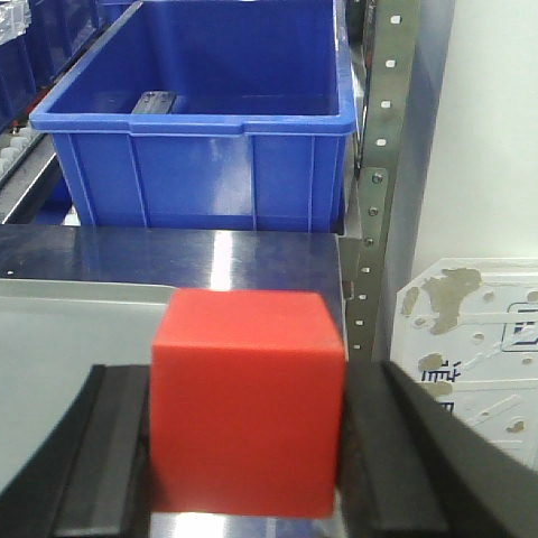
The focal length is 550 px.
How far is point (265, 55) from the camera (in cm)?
98.1
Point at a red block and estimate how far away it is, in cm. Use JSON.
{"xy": [248, 374], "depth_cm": 9.2}
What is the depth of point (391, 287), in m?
0.993
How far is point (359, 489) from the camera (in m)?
0.098
